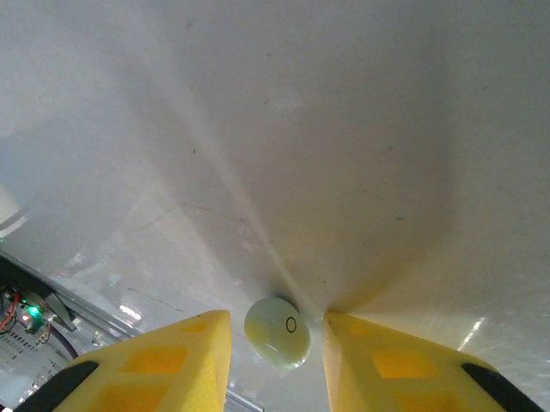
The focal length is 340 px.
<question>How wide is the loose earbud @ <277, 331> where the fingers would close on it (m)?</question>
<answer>Approximately 0.019 m.</answer>
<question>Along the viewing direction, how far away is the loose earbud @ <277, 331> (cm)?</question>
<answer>It's about 8.3 cm away.</answer>
